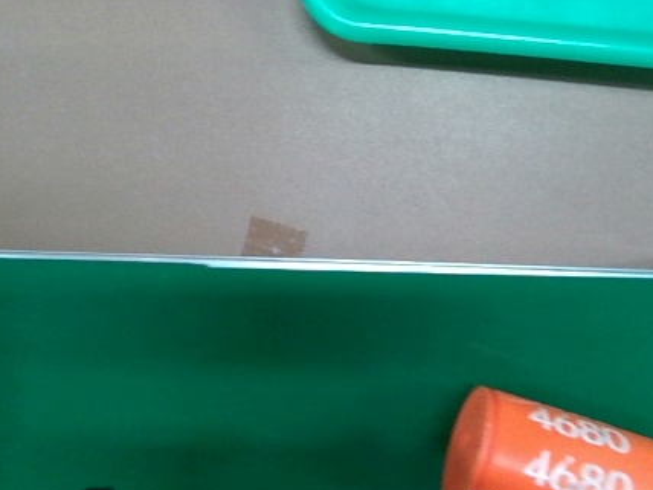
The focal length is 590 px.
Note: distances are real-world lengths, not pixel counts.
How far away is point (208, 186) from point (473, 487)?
0.616 feet

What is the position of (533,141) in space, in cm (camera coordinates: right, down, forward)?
(9.8, -4.9, 28.3)

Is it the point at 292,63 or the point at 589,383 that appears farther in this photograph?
the point at 292,63

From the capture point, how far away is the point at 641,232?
0.281m

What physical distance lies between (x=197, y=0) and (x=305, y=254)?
0.432ft

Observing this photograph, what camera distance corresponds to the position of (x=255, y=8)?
29.0 cm

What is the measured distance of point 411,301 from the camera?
0.724ft

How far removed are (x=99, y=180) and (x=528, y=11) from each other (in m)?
0.221

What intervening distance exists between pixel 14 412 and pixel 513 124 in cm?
25.3

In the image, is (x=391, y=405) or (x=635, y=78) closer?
(x=391, y=405)

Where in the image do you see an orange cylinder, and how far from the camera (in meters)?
[582, 484], 0.181 meters

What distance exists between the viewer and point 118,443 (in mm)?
232

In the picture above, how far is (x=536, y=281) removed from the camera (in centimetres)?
21.7

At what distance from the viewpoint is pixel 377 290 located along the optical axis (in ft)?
0.727

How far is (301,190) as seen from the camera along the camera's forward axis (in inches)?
11.53

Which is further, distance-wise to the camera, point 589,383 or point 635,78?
point 635,78

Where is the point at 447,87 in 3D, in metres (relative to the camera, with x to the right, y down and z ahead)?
(0.057, -0.074, 0.285)

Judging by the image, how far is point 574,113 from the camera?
11.04 inches
